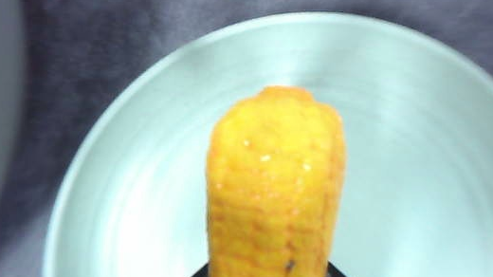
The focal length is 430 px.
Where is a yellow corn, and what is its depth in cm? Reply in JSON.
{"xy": [275, 157], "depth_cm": 9.1}
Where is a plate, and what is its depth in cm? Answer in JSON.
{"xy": [450, 227], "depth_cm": 17.9}
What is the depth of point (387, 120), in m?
0.176
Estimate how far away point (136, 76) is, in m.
0.183
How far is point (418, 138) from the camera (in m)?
0.176
